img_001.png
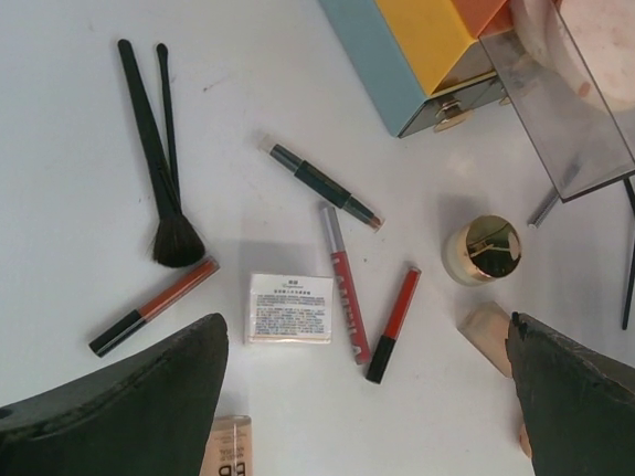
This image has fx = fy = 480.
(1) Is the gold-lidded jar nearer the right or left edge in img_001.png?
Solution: right
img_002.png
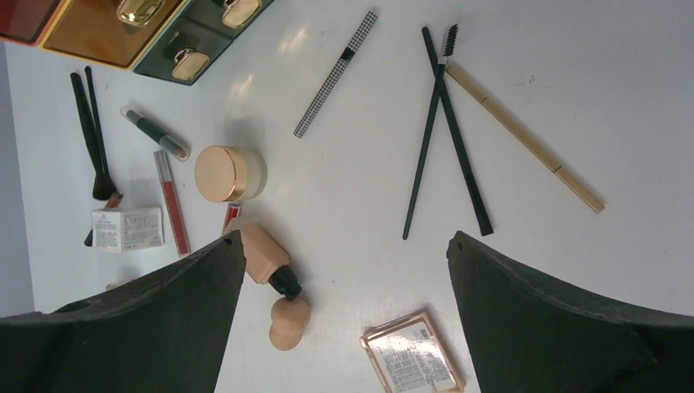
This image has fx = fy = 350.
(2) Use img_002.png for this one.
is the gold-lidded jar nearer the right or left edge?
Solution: left
